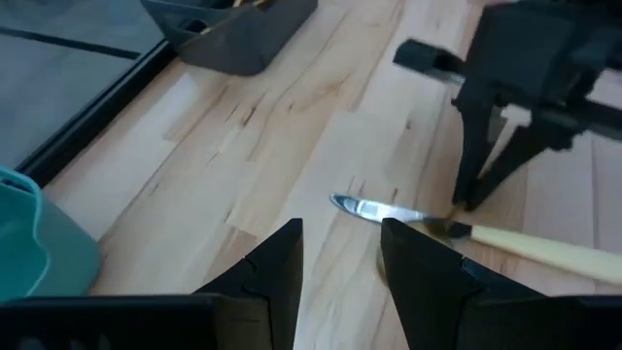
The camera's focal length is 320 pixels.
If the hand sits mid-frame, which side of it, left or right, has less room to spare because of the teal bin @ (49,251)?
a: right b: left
b
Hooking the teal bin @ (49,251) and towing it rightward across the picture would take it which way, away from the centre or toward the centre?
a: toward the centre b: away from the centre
a
